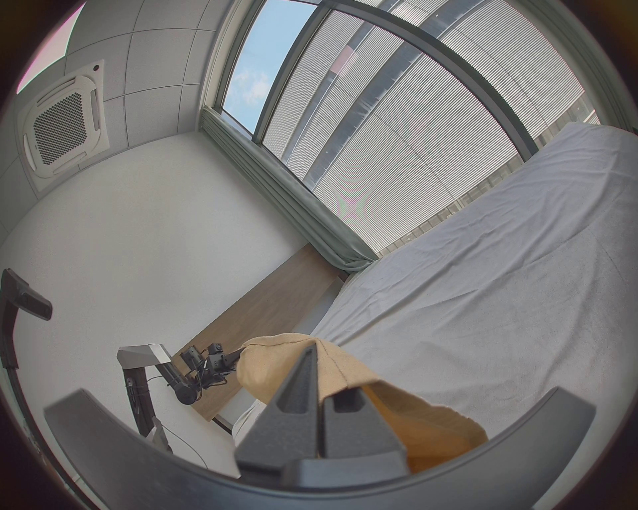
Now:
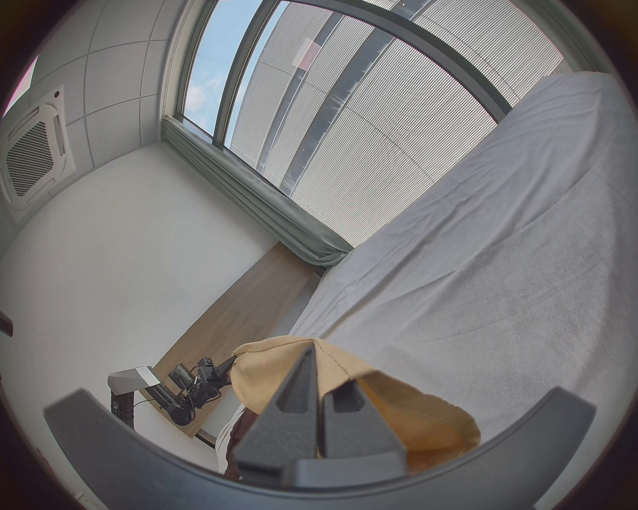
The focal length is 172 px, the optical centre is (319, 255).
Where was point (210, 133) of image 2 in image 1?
[250, 130]
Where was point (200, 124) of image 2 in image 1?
[239, 119]
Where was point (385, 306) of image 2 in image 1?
[418, 312]
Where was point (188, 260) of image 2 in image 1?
[222, 251]
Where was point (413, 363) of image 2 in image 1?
[445, 353]
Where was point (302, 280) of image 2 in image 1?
[327, 282]
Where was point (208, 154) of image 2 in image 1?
[248, 151]
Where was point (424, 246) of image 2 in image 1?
[452, 267]
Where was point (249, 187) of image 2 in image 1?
[286, 188]
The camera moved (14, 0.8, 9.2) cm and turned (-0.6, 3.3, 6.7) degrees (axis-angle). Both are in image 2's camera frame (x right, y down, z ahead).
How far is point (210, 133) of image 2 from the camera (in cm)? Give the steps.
Match in image 1: (250, 130)
Lens distortion: too large to triangulate
Depth ≈ 134.8 cm
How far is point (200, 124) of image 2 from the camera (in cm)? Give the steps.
Match in image 1: (239, 119)
Lens distortion: too large to triangulate
Depth ≈ 132.6 cm
